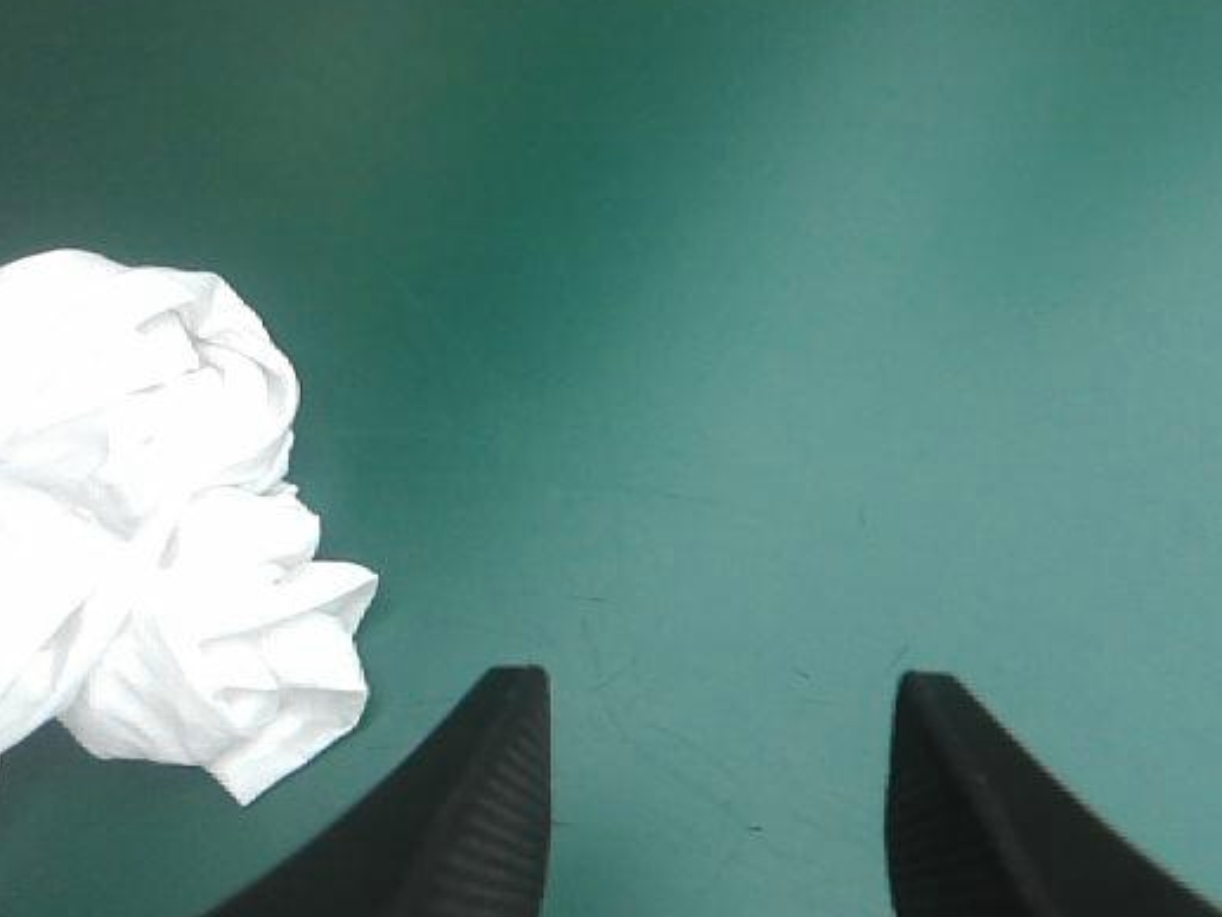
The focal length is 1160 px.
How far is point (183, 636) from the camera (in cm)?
39.4
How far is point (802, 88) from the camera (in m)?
0.514
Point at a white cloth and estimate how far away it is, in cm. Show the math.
Pixel: (147, 601)
Edge pixels: (165, 270), (165, 762)
Span in pixels = 762 - 270 = 492 px
Actual span ~ 17.7 cm
Depth = focal length * actual span / span in pixels = 1160 * 17.7 / 492 = 41.7 cm
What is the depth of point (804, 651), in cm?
42.6
